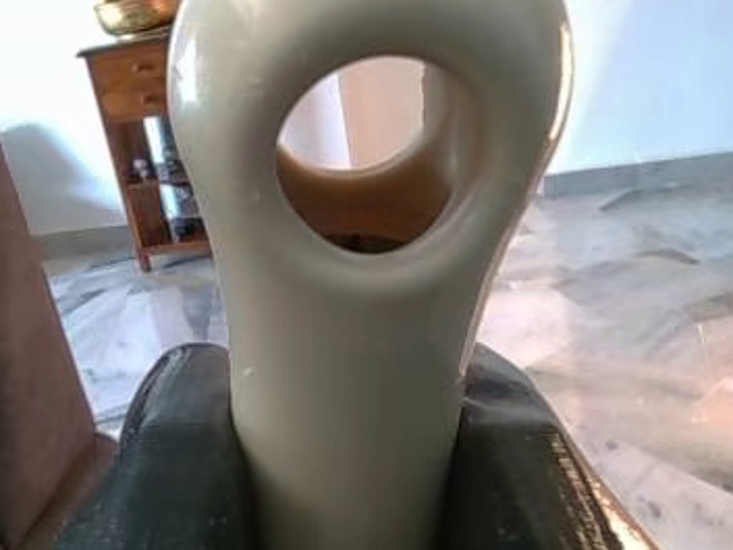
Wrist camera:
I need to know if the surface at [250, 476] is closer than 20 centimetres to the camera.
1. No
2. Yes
2. Yes
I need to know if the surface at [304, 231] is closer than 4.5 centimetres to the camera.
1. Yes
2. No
2. No
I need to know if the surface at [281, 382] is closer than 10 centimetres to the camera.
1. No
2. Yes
2. Yes
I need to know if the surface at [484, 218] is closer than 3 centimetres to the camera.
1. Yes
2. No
2. No
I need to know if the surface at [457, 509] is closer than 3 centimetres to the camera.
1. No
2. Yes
1. No
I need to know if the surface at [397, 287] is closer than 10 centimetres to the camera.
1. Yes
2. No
1. Yes
